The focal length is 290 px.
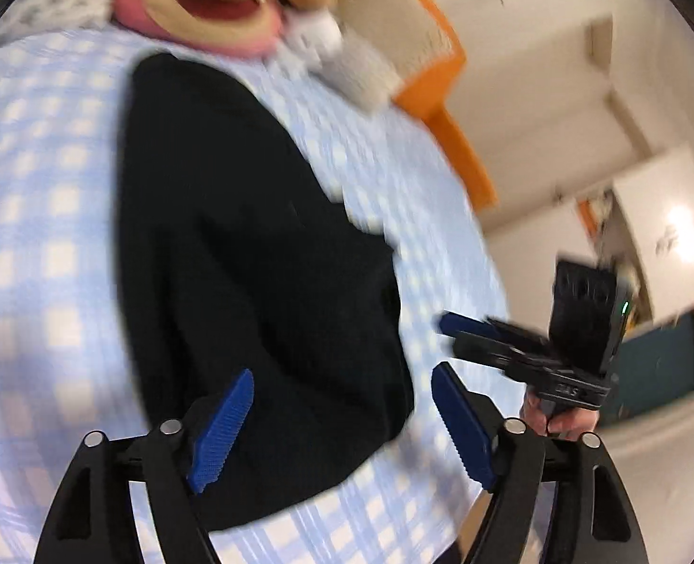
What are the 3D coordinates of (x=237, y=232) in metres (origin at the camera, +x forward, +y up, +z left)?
(0.223, 0.040, 0.088)

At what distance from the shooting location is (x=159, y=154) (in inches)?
7.49

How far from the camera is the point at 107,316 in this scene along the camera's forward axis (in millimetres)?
137

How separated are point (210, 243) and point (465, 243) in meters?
0.706

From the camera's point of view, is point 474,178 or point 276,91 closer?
point 276,91

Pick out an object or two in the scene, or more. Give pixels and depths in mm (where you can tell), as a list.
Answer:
- orange headboard (452, 122): 954 mm
- blue checked bedsheet (29, 250)
- black garment (252, 269): 224 mm

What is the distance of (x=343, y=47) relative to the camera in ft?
1.535

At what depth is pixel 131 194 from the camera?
163 mm

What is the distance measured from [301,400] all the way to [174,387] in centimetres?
10.1

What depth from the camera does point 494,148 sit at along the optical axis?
79.52 inches

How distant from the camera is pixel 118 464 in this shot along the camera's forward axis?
1.82 inches

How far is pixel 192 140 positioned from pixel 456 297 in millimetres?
535

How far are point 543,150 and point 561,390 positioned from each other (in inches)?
99.19

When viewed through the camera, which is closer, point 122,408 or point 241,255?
point 122,408

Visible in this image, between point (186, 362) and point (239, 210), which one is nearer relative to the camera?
point (186, 362)

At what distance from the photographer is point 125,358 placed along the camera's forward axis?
0.138 meters

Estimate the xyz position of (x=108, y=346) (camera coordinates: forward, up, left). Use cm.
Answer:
(13.2, -3.8, 14.7)

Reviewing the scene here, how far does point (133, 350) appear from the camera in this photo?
0.459ft
